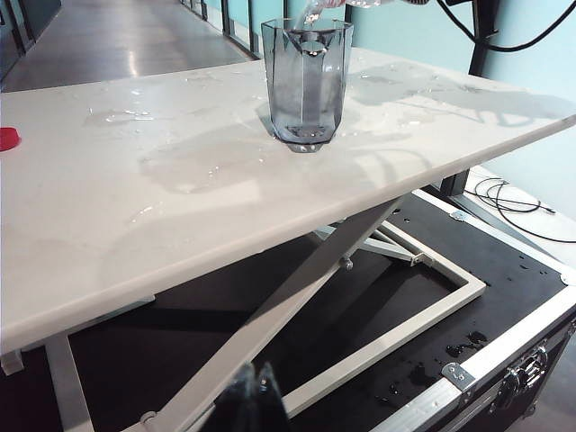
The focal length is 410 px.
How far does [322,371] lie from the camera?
0.518 meters

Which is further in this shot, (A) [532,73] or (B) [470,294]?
(A) [532,73]

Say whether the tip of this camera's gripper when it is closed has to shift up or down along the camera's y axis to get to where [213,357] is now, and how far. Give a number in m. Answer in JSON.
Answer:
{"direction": "down", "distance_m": 0.120}

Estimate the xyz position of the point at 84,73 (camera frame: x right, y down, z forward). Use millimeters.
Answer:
(-1800, -1224, 3495)

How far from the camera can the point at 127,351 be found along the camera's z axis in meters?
0.538

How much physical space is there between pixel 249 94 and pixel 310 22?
0.185 meters

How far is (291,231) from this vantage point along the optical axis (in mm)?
282

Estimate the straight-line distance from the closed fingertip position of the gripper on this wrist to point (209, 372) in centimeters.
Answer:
38.7

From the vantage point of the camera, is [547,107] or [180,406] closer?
[180,406]

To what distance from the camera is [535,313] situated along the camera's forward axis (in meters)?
0.614

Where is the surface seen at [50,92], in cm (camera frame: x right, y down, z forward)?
(-31.4, -16.0, 52.6)

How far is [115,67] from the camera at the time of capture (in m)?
3.671

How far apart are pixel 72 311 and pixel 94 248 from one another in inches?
1.95

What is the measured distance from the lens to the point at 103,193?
309 mm

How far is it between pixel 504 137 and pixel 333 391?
0.348 meters

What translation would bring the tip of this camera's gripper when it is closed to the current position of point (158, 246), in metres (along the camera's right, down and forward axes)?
(-0.076, -0.020, 0.161)

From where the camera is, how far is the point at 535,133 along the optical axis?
43.7 centimetres

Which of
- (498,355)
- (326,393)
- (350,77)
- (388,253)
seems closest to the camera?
(326,393)

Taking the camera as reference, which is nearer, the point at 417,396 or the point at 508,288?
the point at 417,396

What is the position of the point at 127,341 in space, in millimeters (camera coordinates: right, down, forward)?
(-227, 168, 553)

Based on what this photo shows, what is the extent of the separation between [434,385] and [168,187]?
0.405 m

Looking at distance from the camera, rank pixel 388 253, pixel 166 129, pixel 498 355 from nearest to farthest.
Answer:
pixel 166 129
pixel 498 355
pixel 388 253

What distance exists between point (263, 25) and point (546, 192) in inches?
63.97

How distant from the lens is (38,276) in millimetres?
231

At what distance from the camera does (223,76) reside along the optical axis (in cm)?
60.6

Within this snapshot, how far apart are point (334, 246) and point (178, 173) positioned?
0.220m

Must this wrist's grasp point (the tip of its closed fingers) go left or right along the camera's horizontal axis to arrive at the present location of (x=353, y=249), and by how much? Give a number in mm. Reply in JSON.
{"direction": "right", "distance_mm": 78}
